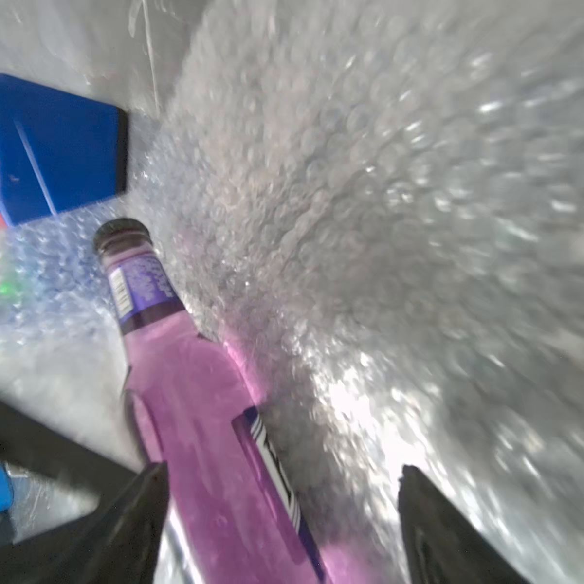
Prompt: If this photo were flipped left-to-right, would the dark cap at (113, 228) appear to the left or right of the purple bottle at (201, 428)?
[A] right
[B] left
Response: A

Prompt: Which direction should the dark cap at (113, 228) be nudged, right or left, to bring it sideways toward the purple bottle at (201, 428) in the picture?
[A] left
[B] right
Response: B

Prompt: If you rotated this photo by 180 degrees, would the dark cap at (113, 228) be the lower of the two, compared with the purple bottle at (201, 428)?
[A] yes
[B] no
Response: A

